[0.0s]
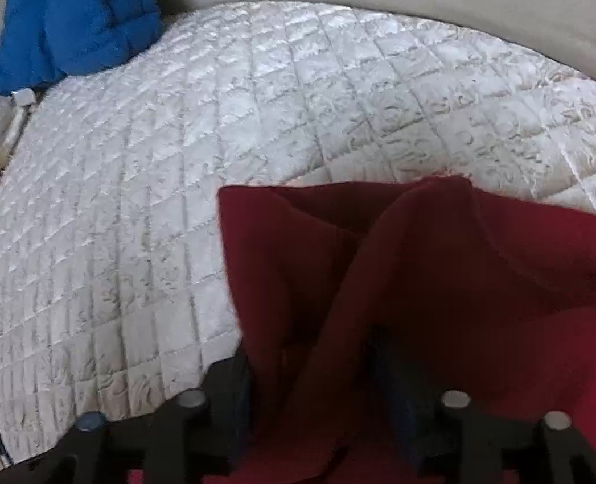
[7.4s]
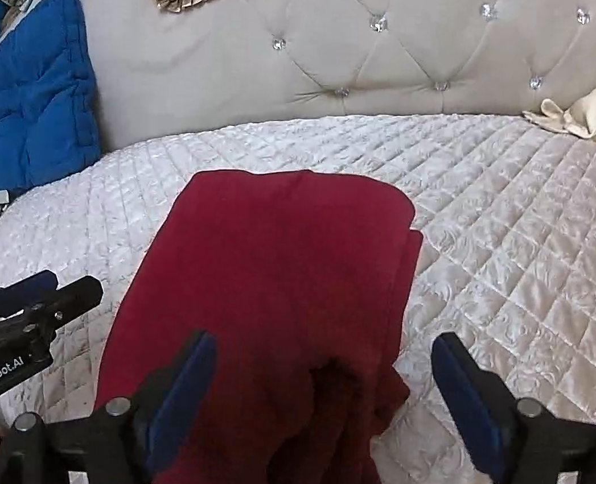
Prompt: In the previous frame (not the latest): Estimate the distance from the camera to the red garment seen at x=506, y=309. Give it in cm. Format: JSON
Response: {"result_cm": 11.6}

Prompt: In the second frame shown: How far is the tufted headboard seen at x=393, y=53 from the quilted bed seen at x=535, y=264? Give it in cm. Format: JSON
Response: {"result_cm": 35.7}

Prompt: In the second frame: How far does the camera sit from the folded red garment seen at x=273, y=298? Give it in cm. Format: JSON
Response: {"result_cm": 18.6}

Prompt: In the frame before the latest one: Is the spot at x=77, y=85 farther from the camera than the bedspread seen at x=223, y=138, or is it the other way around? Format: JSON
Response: {"result": "spot at x=77, y=85"}

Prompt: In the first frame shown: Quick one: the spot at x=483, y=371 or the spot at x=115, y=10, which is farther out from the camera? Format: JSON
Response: {"result": "spot at x=115, y=10"}

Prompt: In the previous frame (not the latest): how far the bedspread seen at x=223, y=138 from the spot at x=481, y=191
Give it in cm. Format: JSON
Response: {"result_cm": 16.9}

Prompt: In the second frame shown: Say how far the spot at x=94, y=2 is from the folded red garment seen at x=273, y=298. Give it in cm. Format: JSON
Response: {"result_cm": 76.0}

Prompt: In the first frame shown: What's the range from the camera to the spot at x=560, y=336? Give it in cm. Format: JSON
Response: {"result_cm": 10.3}

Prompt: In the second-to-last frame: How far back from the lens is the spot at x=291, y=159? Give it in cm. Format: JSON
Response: {"result_cm": 20.4}

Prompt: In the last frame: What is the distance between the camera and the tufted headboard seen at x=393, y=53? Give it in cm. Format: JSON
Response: {"result_cm": 43.4}

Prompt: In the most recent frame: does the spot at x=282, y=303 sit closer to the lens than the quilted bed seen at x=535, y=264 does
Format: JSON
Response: {"result": true}

